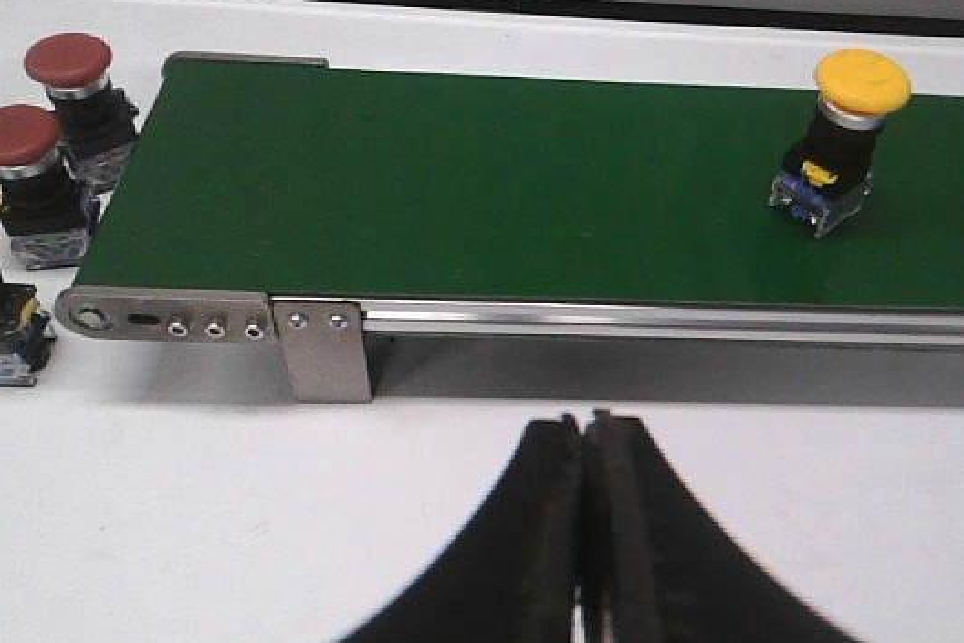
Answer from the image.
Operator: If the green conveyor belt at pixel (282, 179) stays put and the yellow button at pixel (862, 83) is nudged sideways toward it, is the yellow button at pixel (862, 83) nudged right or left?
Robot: left
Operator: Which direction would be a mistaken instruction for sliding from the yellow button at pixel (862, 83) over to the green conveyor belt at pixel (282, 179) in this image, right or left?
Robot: right
